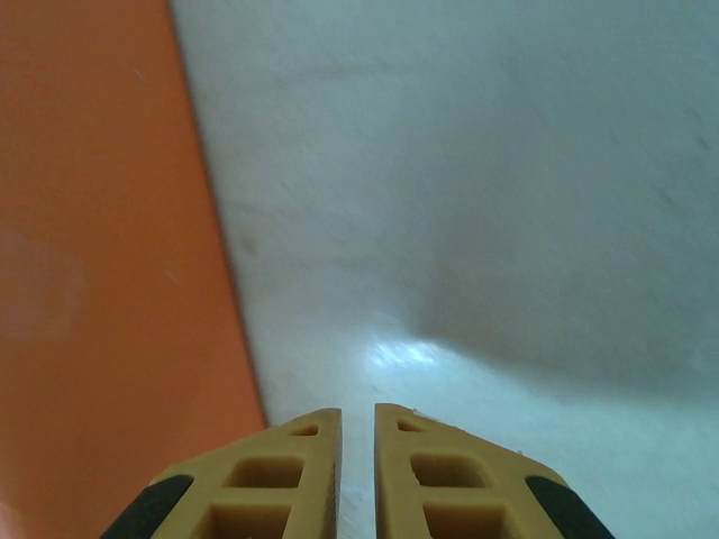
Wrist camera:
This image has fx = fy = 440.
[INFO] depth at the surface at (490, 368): 0.104 metres
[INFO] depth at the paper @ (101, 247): 0.095 metres
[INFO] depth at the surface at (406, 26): 0.087 metres
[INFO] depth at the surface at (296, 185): 0.109 metres
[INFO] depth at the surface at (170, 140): 0.109 metres
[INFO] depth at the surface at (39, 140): 0.084 metres
